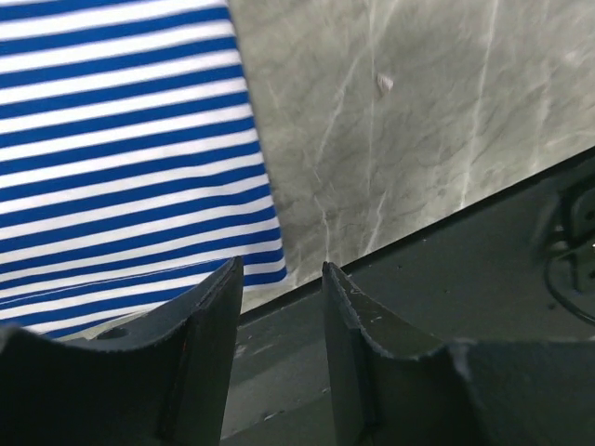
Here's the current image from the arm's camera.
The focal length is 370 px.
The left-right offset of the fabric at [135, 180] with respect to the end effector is 6.0 centimetres left.
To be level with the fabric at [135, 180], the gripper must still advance 2.6 centimetres.
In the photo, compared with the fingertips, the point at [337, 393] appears lower.
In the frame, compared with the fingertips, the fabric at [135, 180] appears higher.
